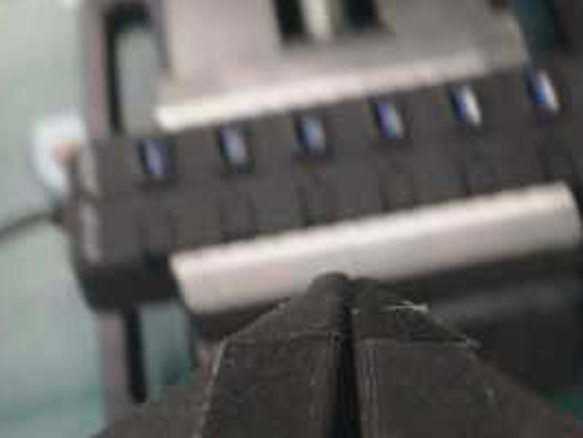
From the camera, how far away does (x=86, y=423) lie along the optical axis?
0.40m

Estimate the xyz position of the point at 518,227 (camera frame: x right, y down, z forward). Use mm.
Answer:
(55, 2, 348)

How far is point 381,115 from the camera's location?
378mm

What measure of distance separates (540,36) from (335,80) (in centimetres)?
10.4

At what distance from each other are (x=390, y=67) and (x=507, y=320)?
0.270ft

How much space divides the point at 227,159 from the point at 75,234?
0.04m

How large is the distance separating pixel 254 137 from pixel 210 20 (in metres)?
0.08

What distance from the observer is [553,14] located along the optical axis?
0.46m

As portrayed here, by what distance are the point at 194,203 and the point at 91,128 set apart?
93 mm

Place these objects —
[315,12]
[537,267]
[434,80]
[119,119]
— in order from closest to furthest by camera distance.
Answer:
[537,267] < [434,80] < [315,12] < [119,119]

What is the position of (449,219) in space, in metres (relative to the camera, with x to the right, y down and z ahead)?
(0.039, 0.000, 0.353)

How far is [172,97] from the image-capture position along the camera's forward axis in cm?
39.0

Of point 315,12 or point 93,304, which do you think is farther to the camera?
point 315,12

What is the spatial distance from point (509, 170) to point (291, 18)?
128mm

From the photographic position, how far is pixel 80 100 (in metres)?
0.47

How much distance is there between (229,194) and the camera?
14.39 inches

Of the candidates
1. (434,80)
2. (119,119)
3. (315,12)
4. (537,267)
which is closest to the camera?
(537,267)

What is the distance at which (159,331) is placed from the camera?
414 millimetres

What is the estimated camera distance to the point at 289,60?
39.6 centimetres

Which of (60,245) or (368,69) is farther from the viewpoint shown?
(60,245)

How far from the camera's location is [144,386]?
400 millimetres

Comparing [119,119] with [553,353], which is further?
[119,119]

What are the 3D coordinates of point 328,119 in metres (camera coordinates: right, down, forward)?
(0.010, -0.026, 0.378)
